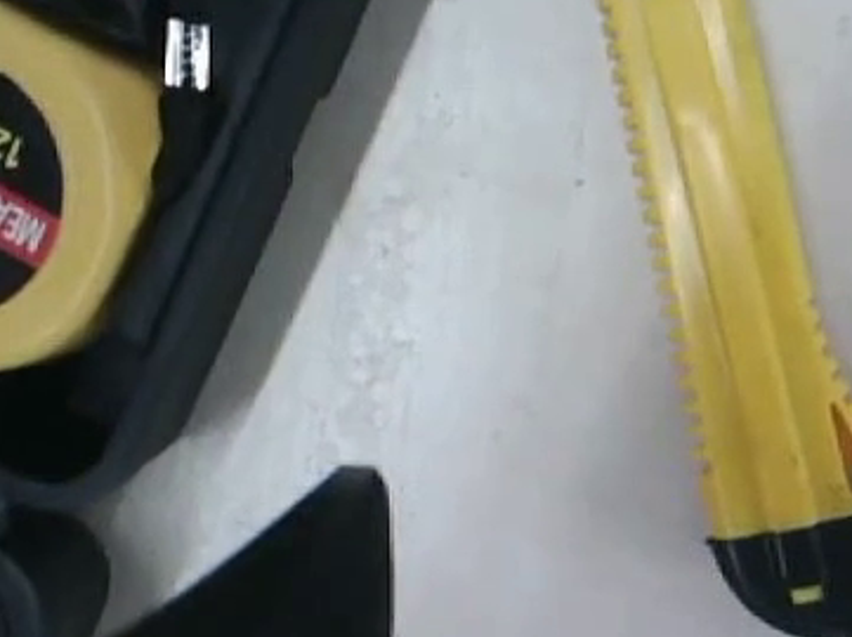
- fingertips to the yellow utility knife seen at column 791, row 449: 7 cm.
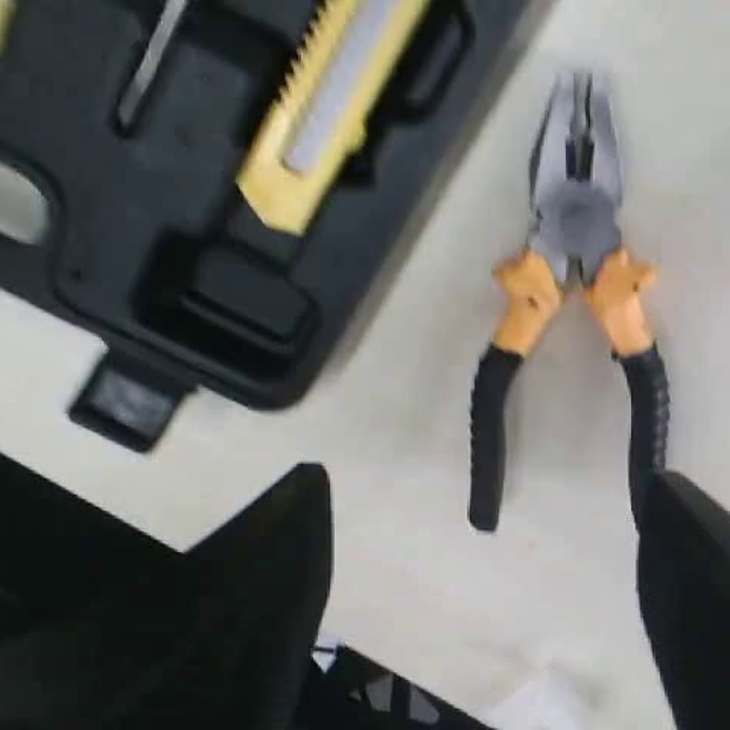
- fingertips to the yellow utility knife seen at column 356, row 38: 14 cm.
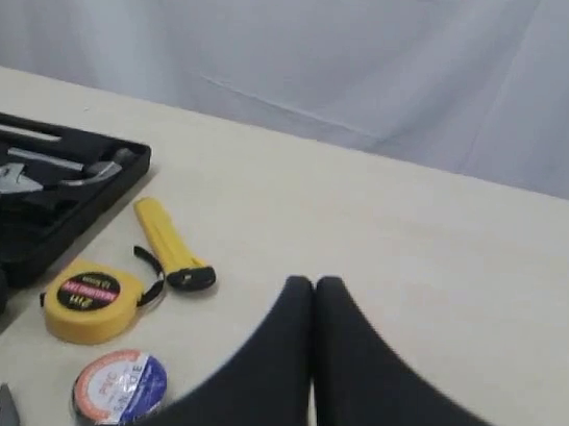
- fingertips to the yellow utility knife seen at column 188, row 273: 30 cm.
